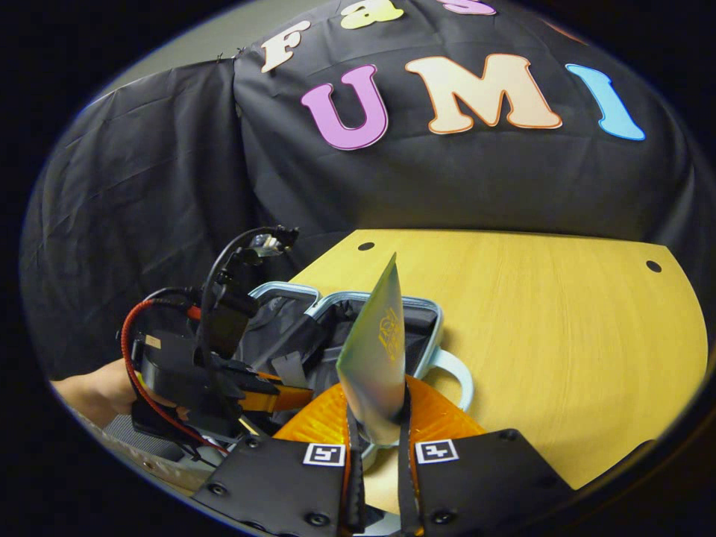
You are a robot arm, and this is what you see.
### distance camera the spot at (x=313, y=415)
10 cm.

### Along the viewing direction, how far away is the spot at (x=470, y=255)?
55 cm.

### Along the viewing direction, how far away is the spot at (x=306, y=441)?
7 cm.

